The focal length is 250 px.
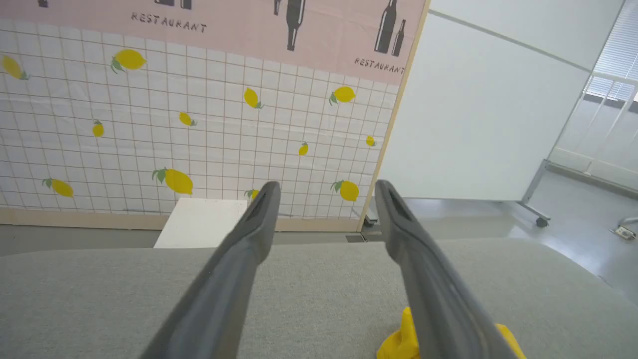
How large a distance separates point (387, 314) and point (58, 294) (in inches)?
15.17

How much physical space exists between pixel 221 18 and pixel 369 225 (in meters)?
0.914

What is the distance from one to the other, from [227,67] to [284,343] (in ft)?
2.156

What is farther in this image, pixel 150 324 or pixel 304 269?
pixel 304 269

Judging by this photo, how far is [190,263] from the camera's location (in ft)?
1.092

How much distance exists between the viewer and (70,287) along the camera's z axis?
0.889 ft

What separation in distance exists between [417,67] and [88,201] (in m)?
1.246

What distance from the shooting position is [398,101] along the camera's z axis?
821 millimetres

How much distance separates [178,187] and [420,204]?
1219mm

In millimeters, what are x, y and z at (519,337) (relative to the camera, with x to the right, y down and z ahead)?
(260, 214, 298)

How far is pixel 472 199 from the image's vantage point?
1.400 metres

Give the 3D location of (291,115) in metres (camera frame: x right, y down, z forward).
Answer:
(-0.078, -0.171, 0.766)

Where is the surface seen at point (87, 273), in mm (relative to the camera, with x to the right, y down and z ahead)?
(-284, 128, 292)

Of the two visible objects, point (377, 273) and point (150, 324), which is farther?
point (377, 273)

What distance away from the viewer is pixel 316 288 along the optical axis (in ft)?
1.067

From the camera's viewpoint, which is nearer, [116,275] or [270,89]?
[116,275]

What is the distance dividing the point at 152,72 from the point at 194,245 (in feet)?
1.527

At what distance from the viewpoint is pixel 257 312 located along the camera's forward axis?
280mm

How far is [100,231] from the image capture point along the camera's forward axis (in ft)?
2.589

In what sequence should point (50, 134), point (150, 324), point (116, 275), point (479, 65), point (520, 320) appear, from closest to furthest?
point (150, 324) < point (116, 275) < point (520, 320) < point (50, 134) < point (479, 65)

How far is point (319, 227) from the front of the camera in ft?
3.222

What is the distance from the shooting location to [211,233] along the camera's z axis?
69.0 centimetres

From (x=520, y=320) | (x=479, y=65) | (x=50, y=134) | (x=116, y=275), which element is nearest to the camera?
(x=116, y=275)
